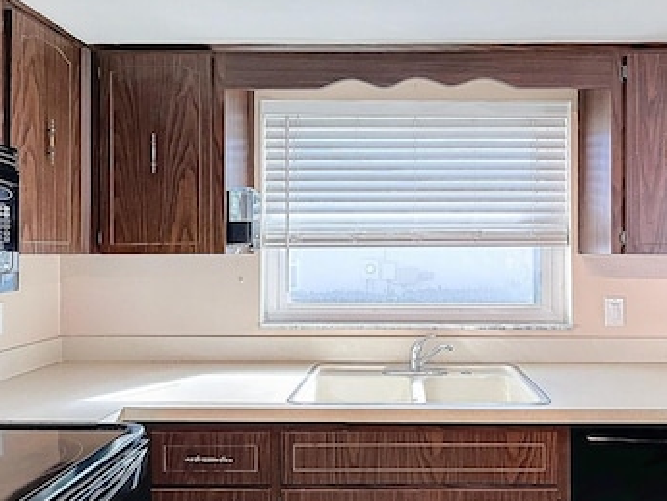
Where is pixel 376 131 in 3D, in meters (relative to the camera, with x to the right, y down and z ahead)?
(0.17, -0.45, 2.85)

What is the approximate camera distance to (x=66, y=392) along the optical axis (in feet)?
7.66

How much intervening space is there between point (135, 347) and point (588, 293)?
1.69m

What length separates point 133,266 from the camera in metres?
2.91

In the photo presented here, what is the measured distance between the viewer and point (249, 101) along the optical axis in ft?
9.25

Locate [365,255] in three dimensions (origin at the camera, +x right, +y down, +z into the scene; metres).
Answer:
(0.13, 0.02, 2.90)

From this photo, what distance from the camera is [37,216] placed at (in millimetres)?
2292

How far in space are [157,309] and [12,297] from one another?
491 millimetres

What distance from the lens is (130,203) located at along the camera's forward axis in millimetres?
2610

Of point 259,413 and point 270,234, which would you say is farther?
point 270,234

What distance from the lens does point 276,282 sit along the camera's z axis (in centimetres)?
292

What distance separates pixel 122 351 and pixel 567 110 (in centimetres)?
189

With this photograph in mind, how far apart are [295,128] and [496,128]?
756mm

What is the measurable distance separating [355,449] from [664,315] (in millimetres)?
1311

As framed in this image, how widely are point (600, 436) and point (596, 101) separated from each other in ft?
3.83

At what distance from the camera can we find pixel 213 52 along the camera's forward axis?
2.57m

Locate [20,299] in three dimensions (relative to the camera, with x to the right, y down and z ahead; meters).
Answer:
(-1.06, 0.17, 2.68)

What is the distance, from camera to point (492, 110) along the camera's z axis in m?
2.79

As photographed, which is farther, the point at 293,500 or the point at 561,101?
the point at 561,101

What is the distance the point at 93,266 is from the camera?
292 centimetres

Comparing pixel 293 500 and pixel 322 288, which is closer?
pixel 293 500
